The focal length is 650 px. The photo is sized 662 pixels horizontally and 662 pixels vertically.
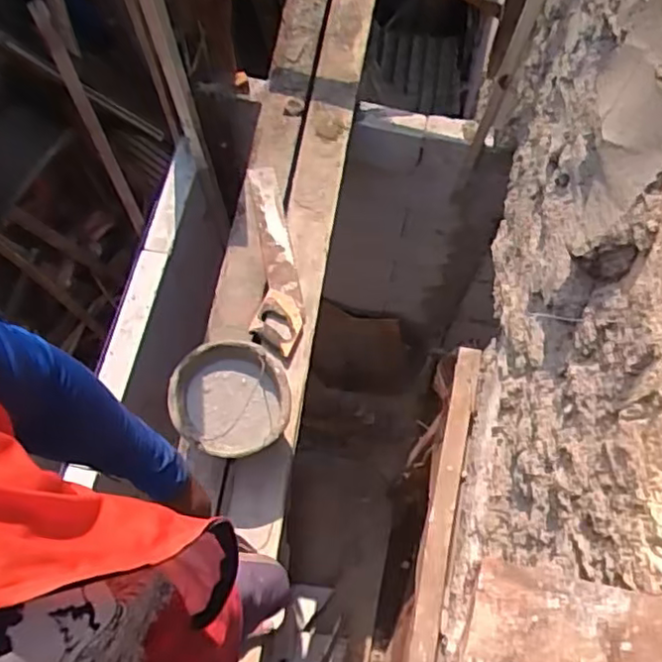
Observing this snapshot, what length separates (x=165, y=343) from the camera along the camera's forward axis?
2072 mm

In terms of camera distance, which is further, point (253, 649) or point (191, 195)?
point (191, 195)

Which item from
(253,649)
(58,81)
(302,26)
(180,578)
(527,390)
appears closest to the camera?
(180,578)

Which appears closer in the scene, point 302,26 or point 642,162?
point 642,162

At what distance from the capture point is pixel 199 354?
1.359 meters

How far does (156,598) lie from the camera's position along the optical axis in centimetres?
41.9

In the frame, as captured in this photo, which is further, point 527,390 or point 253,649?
point 253,649

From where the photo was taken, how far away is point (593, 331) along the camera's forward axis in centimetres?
74.0

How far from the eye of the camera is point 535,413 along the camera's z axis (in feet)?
2.910

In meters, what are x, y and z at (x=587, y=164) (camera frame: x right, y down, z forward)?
(0.329, -0.215, 0.838)

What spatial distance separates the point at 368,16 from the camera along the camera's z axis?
1.782 metres

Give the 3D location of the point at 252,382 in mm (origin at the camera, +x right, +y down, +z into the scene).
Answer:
(-166, 108, 1375)

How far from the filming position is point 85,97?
2.602m

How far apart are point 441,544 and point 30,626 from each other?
950mm

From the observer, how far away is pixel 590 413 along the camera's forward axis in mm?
708

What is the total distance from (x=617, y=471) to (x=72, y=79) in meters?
2.564

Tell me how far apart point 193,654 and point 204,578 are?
2.00 inches

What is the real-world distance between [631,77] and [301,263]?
3.112ft

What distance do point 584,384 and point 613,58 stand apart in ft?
1.336

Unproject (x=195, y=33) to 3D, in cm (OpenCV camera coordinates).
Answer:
(-36.3, -79.9, 175.0)

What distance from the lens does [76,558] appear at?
0.275 metres

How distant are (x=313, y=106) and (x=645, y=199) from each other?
1.261 metres

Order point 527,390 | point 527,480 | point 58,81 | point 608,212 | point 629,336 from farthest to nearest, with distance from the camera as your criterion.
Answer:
point 58,81 → point 527,390 → point 527,480 → point 608,212 → point 629,336
